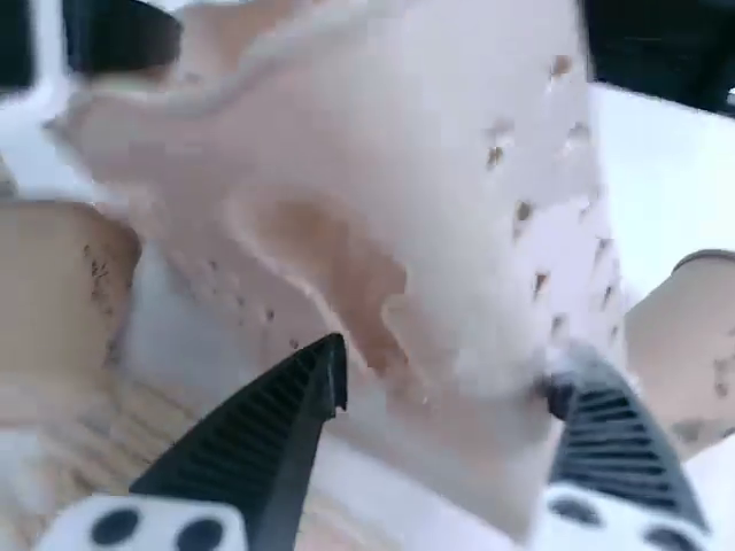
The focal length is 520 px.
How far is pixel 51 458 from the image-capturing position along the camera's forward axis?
8.83 inches

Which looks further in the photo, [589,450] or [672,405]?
[672,405]

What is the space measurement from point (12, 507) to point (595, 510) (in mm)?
236

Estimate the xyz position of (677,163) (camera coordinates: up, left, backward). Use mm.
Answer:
(73, -193, -336)

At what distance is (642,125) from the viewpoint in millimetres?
356

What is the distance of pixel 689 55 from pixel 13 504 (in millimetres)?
677

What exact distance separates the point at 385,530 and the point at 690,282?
0.16 m

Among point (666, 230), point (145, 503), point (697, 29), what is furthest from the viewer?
point (697, 29)

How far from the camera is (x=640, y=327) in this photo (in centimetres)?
21.8

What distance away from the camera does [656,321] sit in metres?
0.21

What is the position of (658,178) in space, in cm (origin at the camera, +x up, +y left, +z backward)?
(6.1, -17.6, -32.7)

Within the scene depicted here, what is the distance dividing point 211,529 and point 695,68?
0.66 meters

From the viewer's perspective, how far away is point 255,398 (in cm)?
10.7

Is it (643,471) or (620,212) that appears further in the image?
(620,212)

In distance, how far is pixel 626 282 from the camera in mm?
281

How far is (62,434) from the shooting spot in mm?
230

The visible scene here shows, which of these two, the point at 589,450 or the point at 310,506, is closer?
the point at 589,450

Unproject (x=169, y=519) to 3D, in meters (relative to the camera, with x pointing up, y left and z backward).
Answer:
(-0.034, 0.030, -0.073)

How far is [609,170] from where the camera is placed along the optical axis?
0.33m

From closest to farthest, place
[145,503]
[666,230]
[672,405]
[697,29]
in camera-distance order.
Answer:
[145,503] < [672,405] < [666,230] < [697,29]

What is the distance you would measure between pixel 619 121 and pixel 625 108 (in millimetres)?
16

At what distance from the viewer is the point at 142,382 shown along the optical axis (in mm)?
243

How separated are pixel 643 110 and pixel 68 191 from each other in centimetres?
38.0
